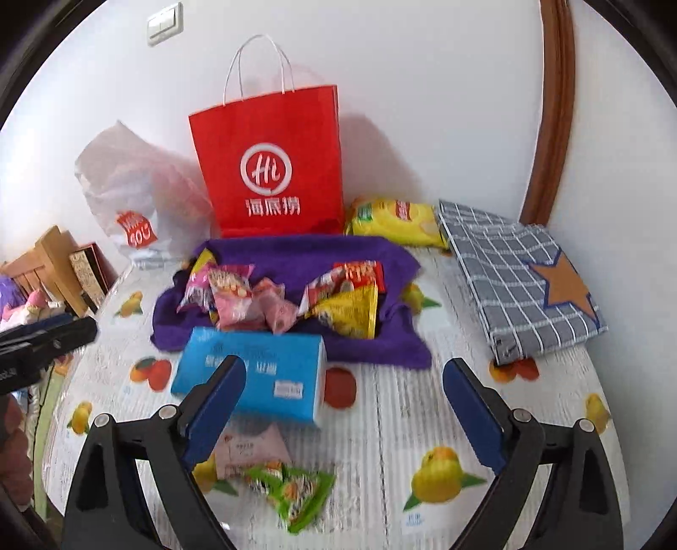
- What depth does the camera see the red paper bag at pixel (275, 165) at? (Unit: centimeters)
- 34.6 cm.
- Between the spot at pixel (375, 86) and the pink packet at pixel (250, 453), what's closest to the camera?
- The pink packet at pixel (250, 453).
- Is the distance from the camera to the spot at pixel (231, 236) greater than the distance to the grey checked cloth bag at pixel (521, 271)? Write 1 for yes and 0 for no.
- 1
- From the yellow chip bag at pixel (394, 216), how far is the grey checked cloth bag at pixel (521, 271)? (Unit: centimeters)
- 24.8 cm.
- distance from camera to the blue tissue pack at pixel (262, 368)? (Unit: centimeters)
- 22.6 cm.
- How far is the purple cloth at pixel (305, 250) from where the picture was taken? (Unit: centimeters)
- 43.0 cm.
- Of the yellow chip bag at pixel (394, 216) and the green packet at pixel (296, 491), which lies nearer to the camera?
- The green packet.
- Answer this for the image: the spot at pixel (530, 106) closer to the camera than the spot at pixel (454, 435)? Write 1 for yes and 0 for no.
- 0
